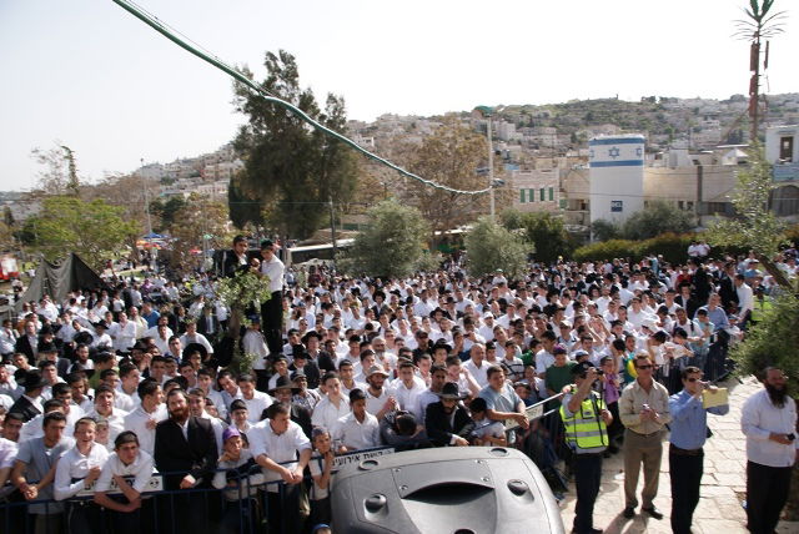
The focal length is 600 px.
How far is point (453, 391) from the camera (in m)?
6.030
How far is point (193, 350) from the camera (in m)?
8.130
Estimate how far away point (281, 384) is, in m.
5.925
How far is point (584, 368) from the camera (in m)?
6.140
